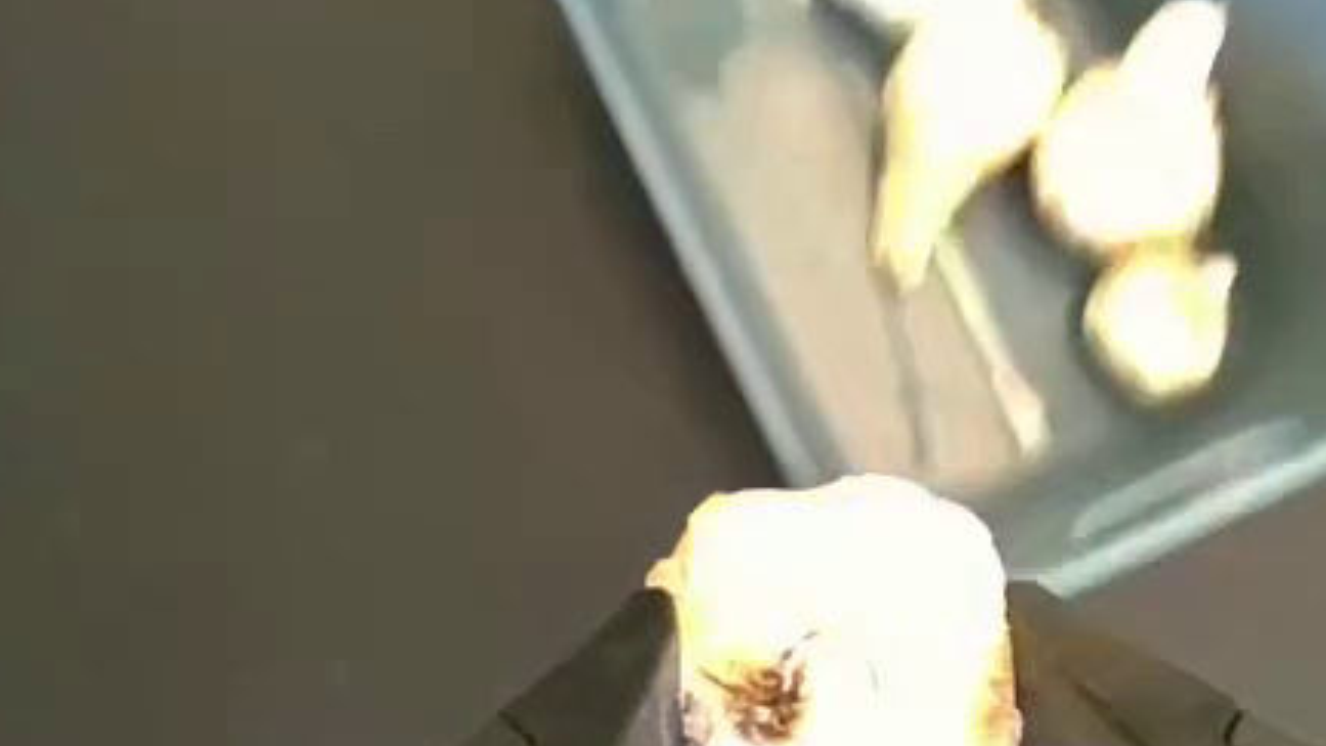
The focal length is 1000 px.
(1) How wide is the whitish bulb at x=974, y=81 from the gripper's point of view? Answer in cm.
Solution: approximately 3.4 cm
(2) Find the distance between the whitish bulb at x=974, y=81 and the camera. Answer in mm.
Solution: approximately 229 mm
